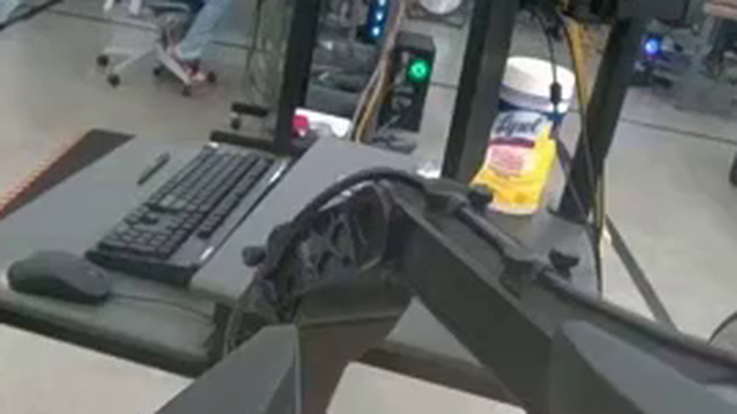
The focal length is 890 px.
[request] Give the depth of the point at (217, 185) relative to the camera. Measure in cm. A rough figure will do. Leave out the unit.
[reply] 133
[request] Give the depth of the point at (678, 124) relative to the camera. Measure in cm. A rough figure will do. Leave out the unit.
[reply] 628
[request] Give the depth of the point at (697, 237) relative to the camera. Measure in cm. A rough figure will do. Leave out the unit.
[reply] 449
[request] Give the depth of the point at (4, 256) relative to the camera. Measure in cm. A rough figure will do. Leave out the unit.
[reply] 106
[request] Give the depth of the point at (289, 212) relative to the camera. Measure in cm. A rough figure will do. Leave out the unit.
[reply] 118
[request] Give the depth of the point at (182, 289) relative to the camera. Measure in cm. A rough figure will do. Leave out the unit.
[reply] 108
